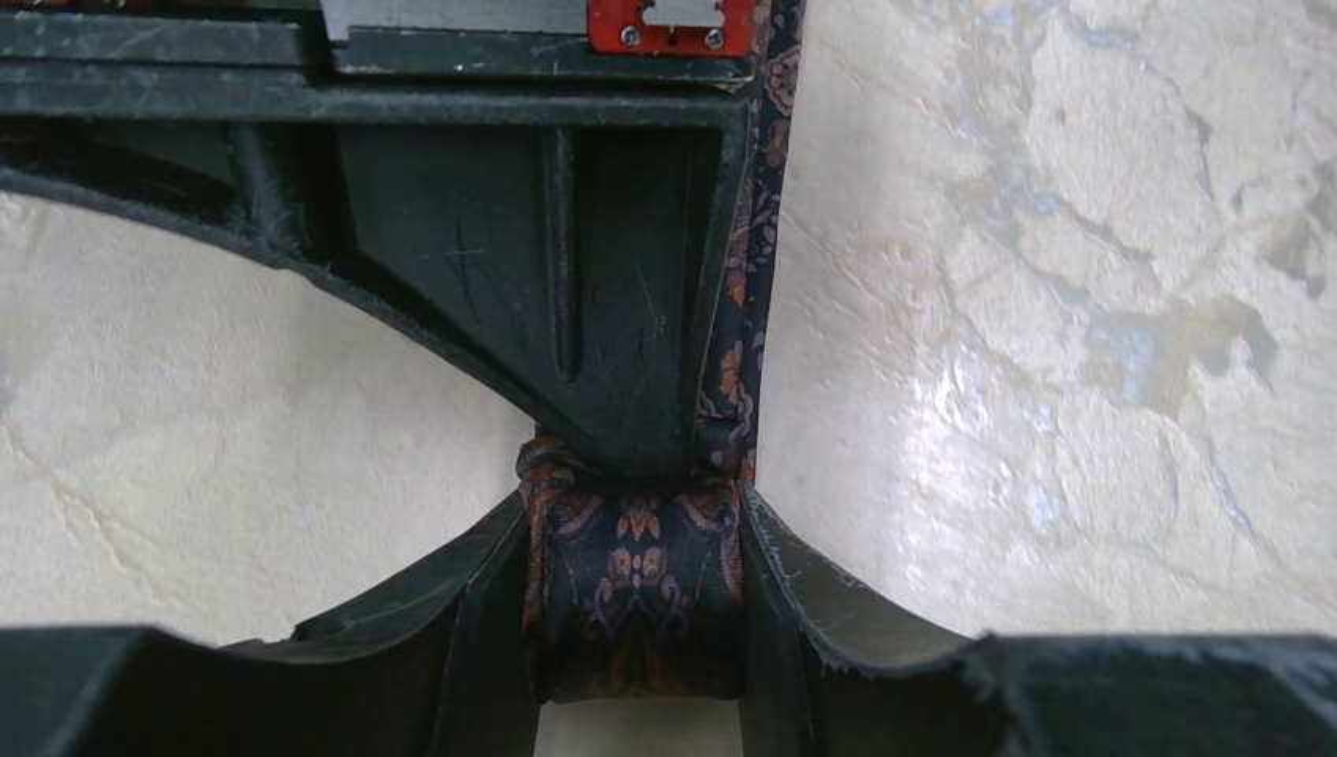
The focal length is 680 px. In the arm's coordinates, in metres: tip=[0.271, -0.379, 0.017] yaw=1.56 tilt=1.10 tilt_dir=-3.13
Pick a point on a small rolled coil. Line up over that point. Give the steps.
Small rolled coil: at (629, 592)
Going straight down, the gripper lands at: (643, 493)
Offset right in the image ~ 0.000 m
Offset up in the image ~ -0.020 m
Image right, in the arm's axes = (cos(yaw), sin(yaw)) = (cos(1.56), sin(1.56)) = (0.011, 1.000)
Image up, in the arm's axes = (-sin(yaw), cos(yaw)) = (-1.000, 0.011)
Move = offset right * image right + offset up * image up = 0.000 * (0.011, 1.000) + (-0.020) * (-1.000, 0.011) = (0.020, 0.000) m
Goal = tip + move = (0.271, -0.379) + (0.020, 0.000) = (0.291, -0.379) m
Length of the move = sqrt(0.020**2 + 0.000**2) = 0.02000 m
Already lined up (within 0.02 m)? 0.02000 >= 0.02, so no
